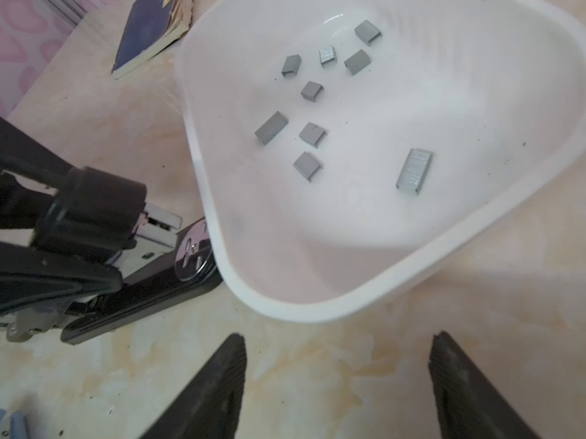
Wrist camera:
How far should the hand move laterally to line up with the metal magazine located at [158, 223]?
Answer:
Left 0.075 m
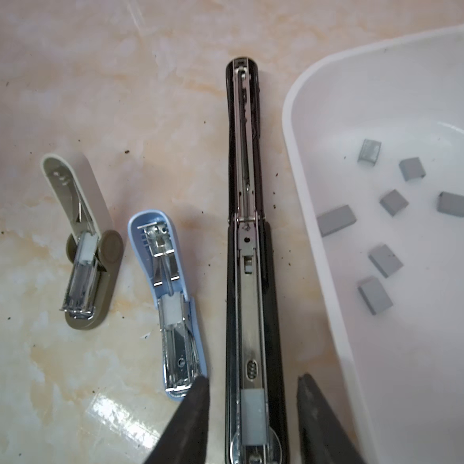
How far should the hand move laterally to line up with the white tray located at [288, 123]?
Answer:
Right 0.023 m
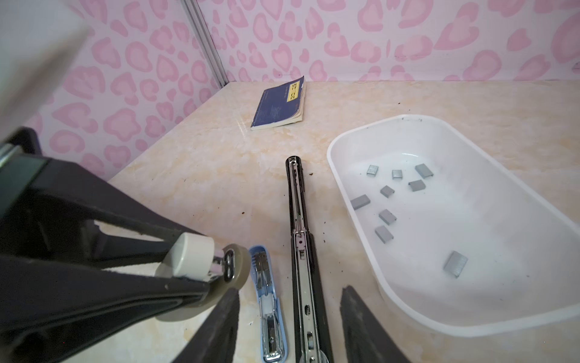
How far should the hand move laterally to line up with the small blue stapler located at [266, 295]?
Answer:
Left 0.023 m
